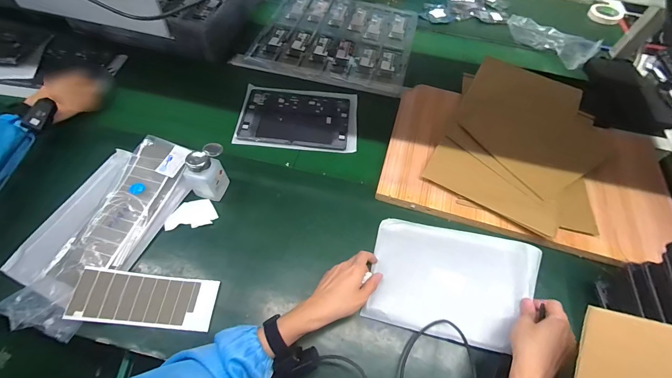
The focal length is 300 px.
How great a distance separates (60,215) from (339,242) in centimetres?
53.6

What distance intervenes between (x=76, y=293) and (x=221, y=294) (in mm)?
222

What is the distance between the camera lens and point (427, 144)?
2.251 ft

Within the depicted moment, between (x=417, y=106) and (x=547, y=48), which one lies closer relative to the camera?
(x=417, y=106)

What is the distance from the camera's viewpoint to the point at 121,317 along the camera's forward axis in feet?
1.65

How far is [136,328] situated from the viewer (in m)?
0.49

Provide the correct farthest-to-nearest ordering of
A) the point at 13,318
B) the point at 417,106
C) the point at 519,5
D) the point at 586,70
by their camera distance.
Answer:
the point at 519,5 → the point at 586,70 → the point at 417,106 → the point at 13,318

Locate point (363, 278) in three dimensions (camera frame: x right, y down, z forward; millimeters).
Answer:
(45, 149, 505)

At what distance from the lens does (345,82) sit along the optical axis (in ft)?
2.69

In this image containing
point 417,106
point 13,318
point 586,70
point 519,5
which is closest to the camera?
point 13,318

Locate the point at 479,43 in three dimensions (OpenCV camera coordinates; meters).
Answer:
(0.466, -0.473, 0.989)

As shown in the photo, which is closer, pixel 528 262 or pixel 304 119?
pixel 528 262

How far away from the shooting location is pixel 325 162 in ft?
2.26

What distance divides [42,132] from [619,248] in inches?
45.16

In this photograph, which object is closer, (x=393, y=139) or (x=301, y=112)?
(x=393, y=139)

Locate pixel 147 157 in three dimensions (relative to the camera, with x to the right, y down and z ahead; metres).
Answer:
(-0.386, -0.064, 0.624)

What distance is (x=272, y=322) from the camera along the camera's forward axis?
450 millimetres

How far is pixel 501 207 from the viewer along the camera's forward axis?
606mm

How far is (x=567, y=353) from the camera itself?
0.41 m

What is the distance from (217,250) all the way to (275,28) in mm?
701

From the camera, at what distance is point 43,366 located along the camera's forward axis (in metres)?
0.71

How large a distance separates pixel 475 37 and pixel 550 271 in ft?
2.55

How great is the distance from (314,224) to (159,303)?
29.6 cm
